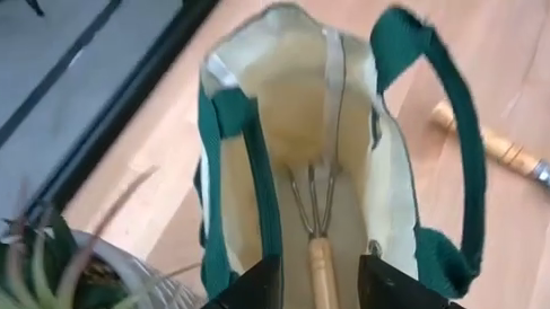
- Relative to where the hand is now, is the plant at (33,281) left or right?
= left
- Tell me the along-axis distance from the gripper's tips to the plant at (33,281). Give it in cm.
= 2
